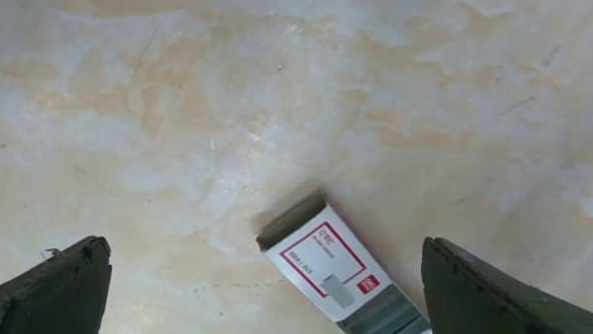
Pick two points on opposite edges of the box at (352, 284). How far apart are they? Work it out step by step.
Actual size ~ 3.7 cm
Edge pixels: (321, 310), (377, 264)
Apparent size = sqrt((377 - 321)**2 + (310 - 264)**2) = 72 px
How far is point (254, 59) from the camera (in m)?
0.218
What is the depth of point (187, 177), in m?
0.239
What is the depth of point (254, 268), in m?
0.271
